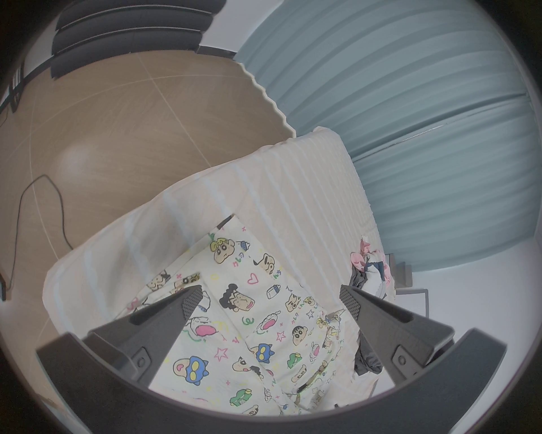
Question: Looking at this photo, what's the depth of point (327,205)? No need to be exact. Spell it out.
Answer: fifty-two centimetres

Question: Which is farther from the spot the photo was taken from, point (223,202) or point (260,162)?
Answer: point (260,162)

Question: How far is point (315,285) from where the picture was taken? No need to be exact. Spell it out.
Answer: thirty-seven centimetres

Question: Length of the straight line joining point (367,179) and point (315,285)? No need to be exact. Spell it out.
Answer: one hundred thirty centimetres

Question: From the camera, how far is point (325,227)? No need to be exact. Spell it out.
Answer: forty-eight centimetres

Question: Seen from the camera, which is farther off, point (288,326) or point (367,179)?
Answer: point (367,179)

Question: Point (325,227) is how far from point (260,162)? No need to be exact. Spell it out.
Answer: thirty centimetres

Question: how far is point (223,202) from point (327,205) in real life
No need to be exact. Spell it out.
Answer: forty centimetres

